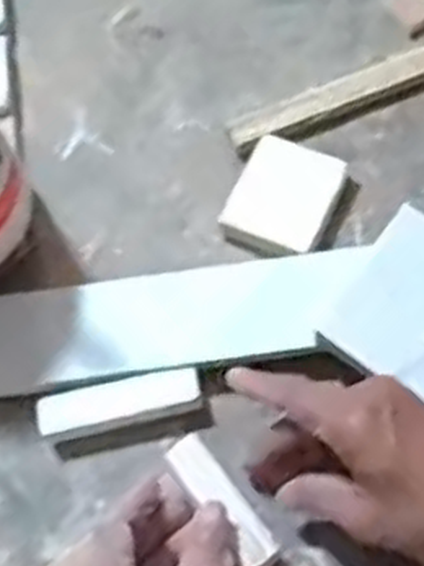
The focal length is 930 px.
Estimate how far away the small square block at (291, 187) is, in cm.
52.5
